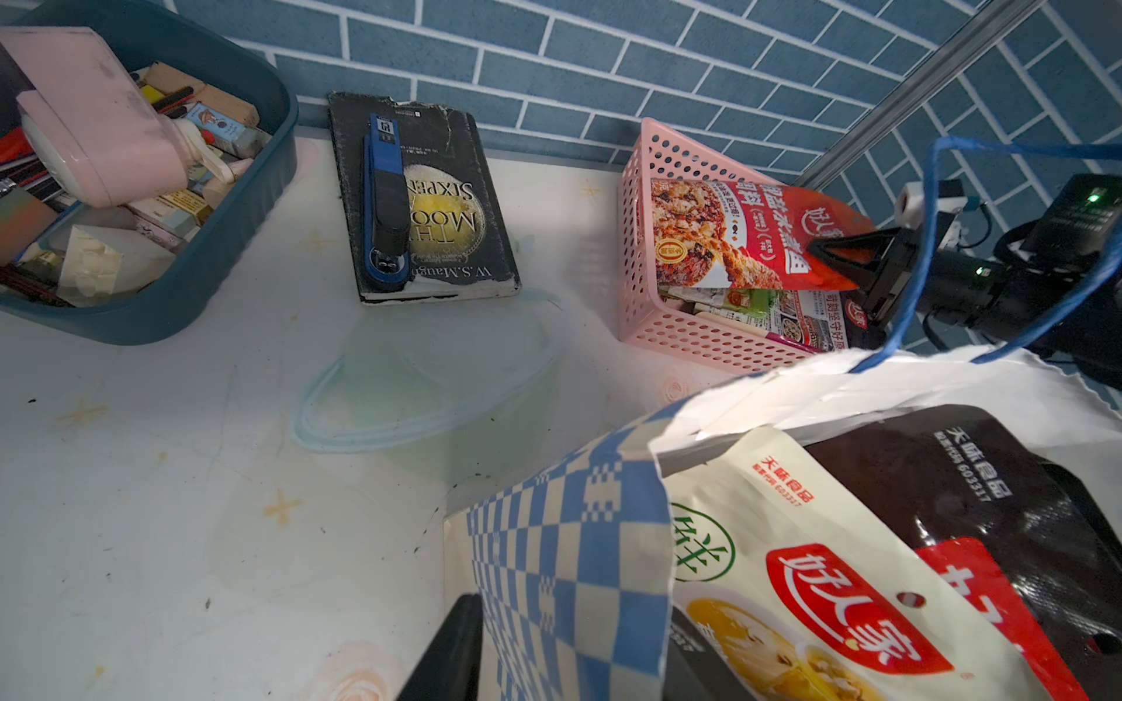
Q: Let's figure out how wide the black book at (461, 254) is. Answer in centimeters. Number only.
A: 14.7
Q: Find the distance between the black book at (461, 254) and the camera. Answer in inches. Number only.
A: 14.8
